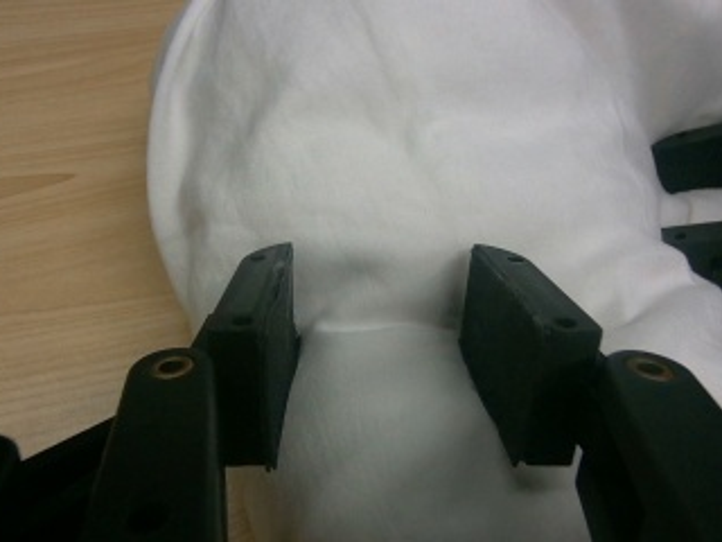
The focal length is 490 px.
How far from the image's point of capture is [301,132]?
11.5 cm

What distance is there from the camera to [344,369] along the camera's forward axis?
0.101m

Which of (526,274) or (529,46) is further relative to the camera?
(529,46)

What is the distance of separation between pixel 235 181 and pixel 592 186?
3.70 inches

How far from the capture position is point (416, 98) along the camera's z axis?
0.122 meters

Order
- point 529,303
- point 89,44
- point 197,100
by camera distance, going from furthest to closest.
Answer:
point 89,44 > point 197,100 > point 529,303

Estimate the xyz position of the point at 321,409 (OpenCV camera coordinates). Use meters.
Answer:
(-0.008, 0.027, 0.095)

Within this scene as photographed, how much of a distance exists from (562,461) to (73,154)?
203 millimetres

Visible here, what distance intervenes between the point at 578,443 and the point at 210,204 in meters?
0.093

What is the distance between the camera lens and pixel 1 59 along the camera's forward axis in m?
0.225

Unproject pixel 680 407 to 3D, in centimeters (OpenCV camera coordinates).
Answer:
(4.0, 1.7, 6.4)

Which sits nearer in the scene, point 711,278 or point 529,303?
point 529,303

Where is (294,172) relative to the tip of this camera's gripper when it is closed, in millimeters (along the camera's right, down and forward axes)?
(-20, -25, 0)

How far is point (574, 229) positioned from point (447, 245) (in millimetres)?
36

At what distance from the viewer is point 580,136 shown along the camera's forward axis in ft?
0.462

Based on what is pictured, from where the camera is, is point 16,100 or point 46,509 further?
point 16,100

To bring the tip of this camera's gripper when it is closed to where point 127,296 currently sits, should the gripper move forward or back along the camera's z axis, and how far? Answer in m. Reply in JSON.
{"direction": "forward", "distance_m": 0.046}

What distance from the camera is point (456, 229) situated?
116mm

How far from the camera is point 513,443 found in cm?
8.4

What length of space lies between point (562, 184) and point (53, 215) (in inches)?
6.75

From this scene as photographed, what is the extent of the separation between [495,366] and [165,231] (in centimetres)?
9.3

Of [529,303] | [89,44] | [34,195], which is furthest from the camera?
[89,44]

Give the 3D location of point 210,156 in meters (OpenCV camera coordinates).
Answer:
(-0.039, -0.029, 0.124)

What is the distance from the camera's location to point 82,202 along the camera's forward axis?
0.179 meters

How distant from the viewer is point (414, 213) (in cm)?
11.4

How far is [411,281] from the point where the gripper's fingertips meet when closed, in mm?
7

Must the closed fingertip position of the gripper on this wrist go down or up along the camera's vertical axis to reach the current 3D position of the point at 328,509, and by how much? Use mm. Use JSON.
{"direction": "down", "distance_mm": 40}
